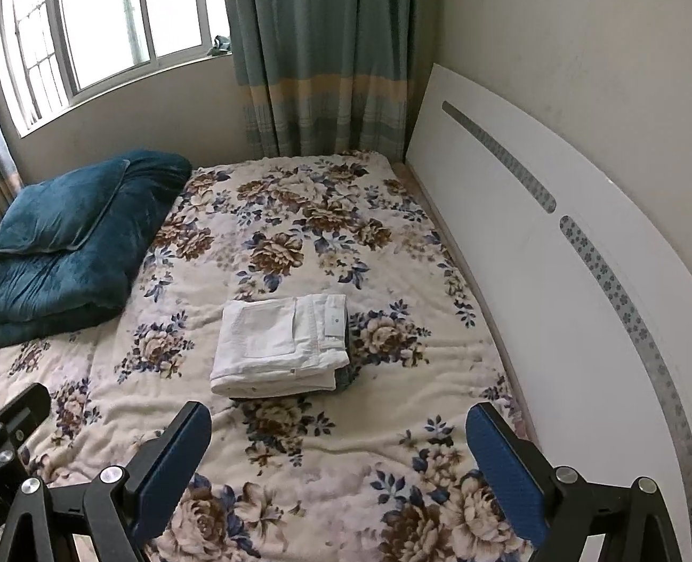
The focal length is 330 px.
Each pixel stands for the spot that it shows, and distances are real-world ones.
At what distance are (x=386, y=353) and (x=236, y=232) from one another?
60.1 cm

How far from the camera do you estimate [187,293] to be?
83.7cm

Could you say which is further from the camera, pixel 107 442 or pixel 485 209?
pixel 485 209

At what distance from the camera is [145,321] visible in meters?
0.772

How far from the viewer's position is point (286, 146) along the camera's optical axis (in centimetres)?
142.3

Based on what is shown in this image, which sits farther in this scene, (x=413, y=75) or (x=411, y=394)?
(x=413, y=75)

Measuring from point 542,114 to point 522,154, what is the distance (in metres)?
0.128

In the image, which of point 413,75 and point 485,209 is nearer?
point 485,209

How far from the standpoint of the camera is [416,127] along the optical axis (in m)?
1.318

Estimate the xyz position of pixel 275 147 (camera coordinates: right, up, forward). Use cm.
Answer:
(-32.1, 62.5, 142.1)

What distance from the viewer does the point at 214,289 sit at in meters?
0.844

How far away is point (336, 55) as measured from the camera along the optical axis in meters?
1.156

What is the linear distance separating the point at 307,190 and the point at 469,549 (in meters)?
1.141

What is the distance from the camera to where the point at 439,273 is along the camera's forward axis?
89.2 centimetres

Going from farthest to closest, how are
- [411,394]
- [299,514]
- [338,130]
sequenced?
[338,130] → [411,394] → [299,514]

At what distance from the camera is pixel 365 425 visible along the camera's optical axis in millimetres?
607

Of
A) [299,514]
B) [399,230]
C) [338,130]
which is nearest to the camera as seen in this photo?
[299,514]

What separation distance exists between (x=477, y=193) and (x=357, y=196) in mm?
412

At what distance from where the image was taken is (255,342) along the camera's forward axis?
2.060ft

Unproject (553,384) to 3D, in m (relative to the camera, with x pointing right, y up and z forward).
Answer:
(0.442, -0.208, 0.572)

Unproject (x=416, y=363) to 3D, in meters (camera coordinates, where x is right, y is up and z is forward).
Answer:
(0.156, -0.182, 0.703)

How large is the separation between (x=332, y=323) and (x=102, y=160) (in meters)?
1.643

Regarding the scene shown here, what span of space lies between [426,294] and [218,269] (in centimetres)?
57.8
